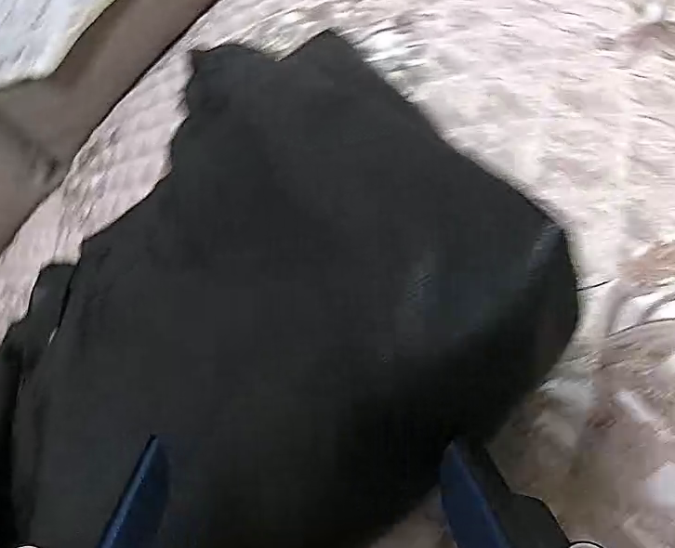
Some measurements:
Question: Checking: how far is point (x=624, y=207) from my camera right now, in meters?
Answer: It's about 0.149 m away.

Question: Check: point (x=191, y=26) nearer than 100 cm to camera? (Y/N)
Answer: Y

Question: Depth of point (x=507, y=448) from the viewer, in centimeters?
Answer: Roughly 13.9 cm.

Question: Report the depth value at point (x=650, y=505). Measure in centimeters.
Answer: Around 10.9 cm.

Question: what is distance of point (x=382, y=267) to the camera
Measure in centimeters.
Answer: Estimated at 13.1 cm.

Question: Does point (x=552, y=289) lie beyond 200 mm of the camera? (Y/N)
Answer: N

